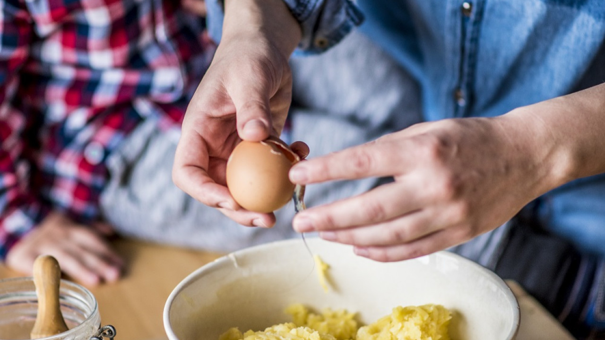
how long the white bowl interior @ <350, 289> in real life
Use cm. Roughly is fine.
24 centimeters.
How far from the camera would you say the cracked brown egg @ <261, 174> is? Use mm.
589 millimeters.
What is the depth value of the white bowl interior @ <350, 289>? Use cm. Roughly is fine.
66 centimeters.
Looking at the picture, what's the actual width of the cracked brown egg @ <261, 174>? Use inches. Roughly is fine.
2 inches.
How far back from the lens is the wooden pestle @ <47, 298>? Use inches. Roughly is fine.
24 inches.
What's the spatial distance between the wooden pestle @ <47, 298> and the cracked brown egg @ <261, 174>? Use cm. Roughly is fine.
17 centimeters.
